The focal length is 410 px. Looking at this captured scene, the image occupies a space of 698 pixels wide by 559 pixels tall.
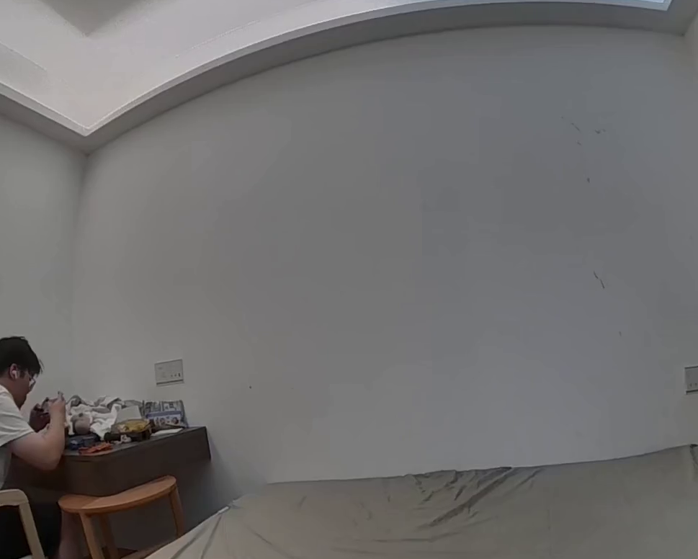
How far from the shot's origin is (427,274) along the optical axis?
1.454 m

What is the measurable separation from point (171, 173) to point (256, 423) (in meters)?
1.270

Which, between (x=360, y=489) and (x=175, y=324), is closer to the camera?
(x=360, y=489)

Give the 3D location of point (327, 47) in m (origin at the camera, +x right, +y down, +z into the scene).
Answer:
(-0.162, -1.082, 1.777)

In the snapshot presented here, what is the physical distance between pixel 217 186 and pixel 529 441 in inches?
65.91

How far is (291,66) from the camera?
185.9 centimetres

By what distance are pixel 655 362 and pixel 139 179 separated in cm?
249.9

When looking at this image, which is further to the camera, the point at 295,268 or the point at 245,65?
the point at 245,65

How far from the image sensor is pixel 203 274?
176.7 cm

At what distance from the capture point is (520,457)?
1.224m

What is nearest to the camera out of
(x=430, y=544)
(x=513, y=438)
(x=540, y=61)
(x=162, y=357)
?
(x=430, y=544)

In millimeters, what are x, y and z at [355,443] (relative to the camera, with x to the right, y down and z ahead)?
(7, 591, 1424)

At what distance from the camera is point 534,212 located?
4.510ft

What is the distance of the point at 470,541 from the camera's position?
73.6 centimetres

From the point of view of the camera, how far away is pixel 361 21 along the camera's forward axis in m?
1.633

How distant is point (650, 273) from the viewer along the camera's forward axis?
47.08 inches

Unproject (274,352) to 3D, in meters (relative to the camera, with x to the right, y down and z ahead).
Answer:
(-0.295, 0.272, 1.590)

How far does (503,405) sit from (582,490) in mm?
436

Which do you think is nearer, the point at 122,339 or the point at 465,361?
the point at 465,361

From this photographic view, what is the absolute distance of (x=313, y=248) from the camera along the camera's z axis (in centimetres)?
161.5

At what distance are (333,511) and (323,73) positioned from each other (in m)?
1.764

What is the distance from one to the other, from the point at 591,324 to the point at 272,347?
3.910ft

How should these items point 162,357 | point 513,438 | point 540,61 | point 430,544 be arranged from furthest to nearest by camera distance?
1. point 162,357
2. point 540,61
3. point 513,438
4. point 430,544
